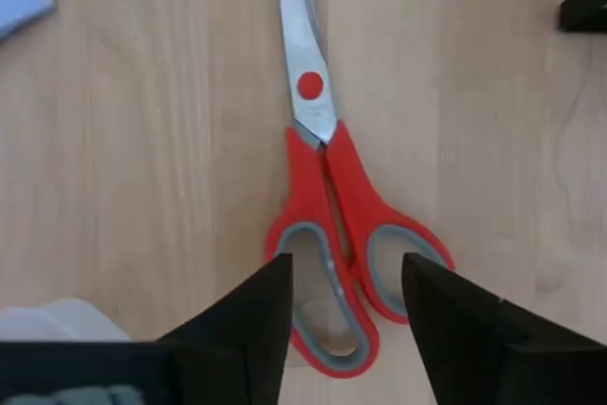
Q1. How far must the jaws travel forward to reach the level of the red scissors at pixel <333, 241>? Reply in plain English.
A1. In the gripper's forward direction, the gap from the tips to the red scissors at pixel <333, 241> measures 0.032 metres.

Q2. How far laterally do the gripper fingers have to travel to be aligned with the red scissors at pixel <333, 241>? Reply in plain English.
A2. In the left-right direction, the red scissors at pixel <333, 241> is displaced from the claw by 0.002 metres left.

